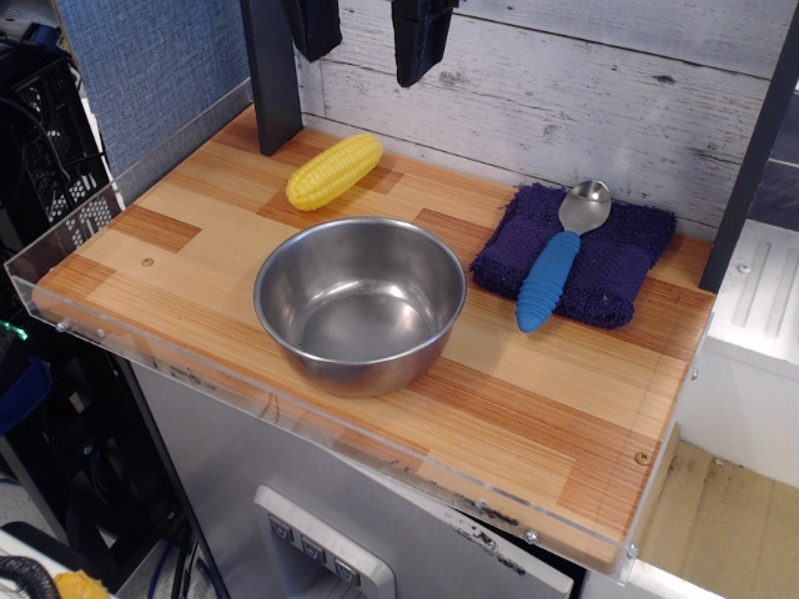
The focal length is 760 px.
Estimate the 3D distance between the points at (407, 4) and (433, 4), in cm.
1.2
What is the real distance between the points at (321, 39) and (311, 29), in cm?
1.0
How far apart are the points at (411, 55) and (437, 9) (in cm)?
2.3
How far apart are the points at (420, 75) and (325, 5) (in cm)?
6.6
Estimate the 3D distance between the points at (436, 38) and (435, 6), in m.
0.028
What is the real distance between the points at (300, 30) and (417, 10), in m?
0.072
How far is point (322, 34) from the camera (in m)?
0.371
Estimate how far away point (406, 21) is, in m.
0.320
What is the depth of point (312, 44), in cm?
36.7
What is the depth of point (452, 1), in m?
0.313
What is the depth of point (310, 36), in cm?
36.4
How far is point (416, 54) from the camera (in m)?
0.330
